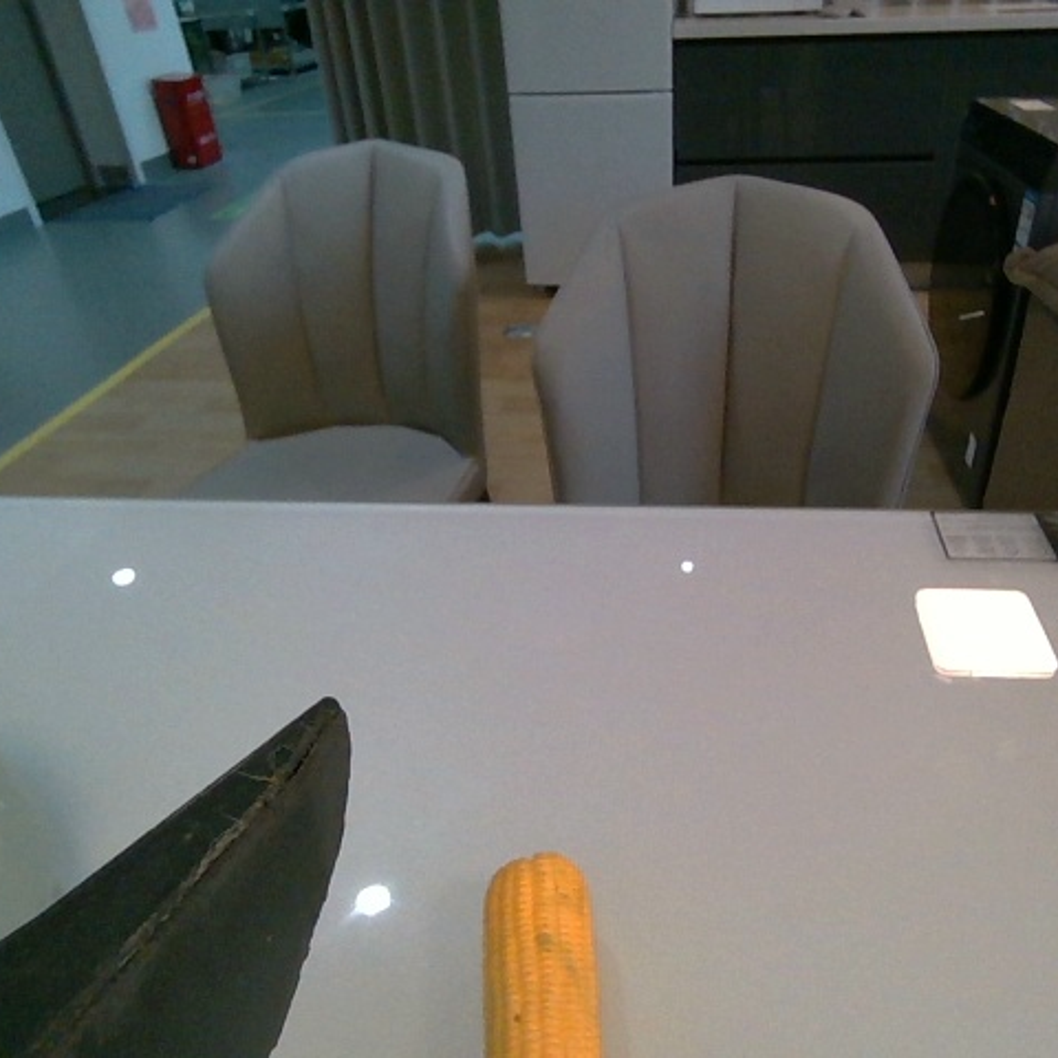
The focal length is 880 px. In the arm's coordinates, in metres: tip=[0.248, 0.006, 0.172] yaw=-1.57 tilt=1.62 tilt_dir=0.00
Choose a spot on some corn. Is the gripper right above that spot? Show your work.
Corn: at (541, 964)
Spot straight below the gripper: below the image
Gap right in the image ≈ -0.059 m
Gap up in the image ≈ 0.174 m
Image right, in the arm's axes = (cos(yaw), sin(yaw)) = (cos(-1.57), sin(-1.57)) = (0.001, -1.000)
Image up, in the arm's axes = (-sin(yaw), cos(yaw)) = (1.000, 0.001)
Move = gap right × image right + gap up × image up = -0.059 × (0.001, -1.000) + 0.174 × (1.000, 0.001) = (0.174, 0.059) m
Target = tip + move = (0.248, 0.006) + (0.174, 0.059) = (0.422, 0.065) m
Length of the move = √(0.174² + 0.059²) = 0.184 m
Lined up (within 0.02 m)? 0.184 ≥ 0.02, so no
